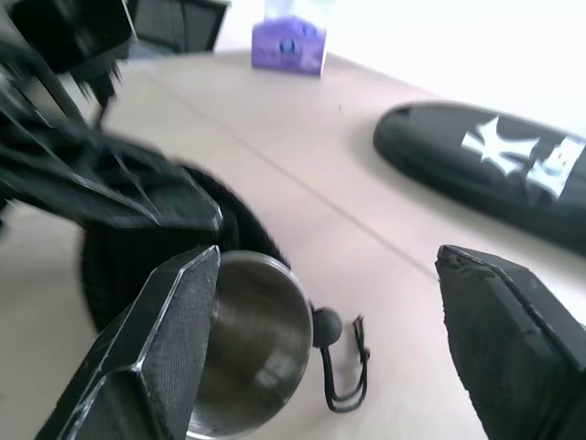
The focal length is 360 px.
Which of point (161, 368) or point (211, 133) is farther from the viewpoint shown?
point (211, 133)

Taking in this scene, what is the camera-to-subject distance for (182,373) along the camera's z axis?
0.232ft

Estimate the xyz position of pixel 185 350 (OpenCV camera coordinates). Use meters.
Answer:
(-0.021, 0.027, 0.073)

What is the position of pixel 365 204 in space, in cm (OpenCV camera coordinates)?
(6.8, -1.3, 31.2)

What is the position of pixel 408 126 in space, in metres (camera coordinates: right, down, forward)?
(0.131, -0.100, 0.386)

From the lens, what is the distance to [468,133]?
0.39 m

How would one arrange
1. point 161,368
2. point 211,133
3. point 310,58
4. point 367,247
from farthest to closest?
point 310,58, point 211,133, point 367,247, point 161,368

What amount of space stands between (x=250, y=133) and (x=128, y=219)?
32.1 centimetres

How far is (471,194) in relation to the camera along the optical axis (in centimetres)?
30.4

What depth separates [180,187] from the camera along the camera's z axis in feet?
0.34

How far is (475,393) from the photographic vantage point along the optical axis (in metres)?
0.07

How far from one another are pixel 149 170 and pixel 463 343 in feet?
0.30

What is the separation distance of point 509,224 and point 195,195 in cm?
29.3

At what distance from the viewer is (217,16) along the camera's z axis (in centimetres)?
85.1

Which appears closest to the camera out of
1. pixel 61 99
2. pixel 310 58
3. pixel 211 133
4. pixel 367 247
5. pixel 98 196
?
pixel 98 196

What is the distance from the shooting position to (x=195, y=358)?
0.08 metres

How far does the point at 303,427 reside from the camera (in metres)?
0.16

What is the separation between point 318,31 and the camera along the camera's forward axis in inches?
21.52

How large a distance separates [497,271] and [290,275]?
69 mm

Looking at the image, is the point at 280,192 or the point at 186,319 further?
the point at 280,192

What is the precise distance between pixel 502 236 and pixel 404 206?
8.3 cm

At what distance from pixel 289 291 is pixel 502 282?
0.07 metres

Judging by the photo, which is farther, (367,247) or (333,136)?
(333,136)
